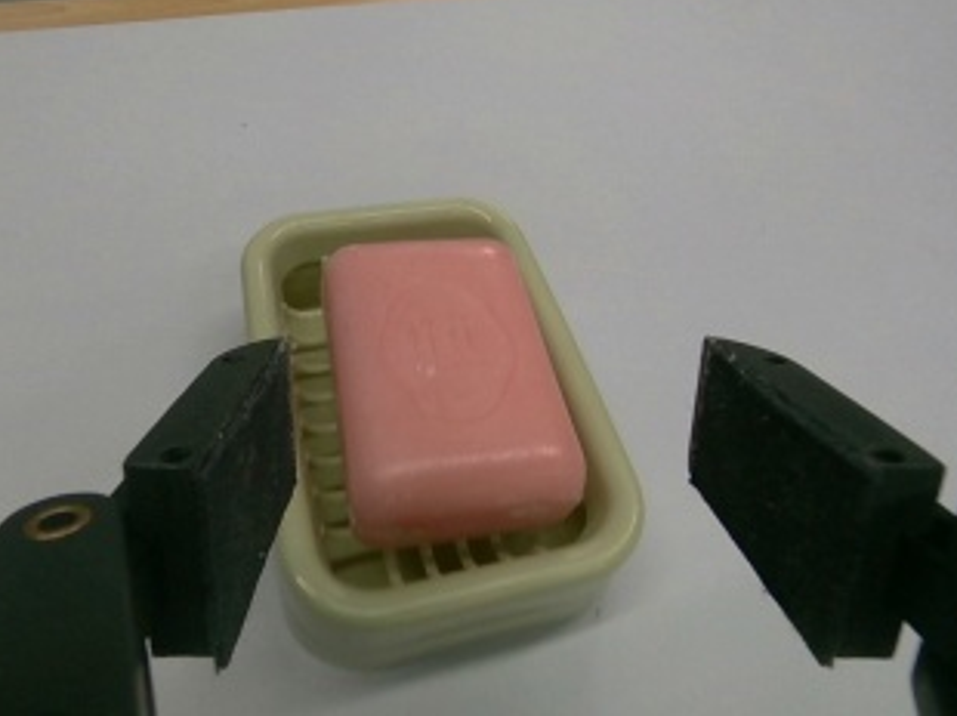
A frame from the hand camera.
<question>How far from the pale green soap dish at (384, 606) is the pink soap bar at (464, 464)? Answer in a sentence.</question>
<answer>The actual distance between the pink soap bar at (464, 464) and the pale green soap dish at (384, 606) is close to 0.034 metres.</answer>
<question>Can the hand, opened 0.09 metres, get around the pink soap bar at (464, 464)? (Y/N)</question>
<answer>Y</answer>
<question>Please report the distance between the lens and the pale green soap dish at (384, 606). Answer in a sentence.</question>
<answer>The camera is separated from the pale green soap dish at (384, 606) by 0.136 metres.</answer>
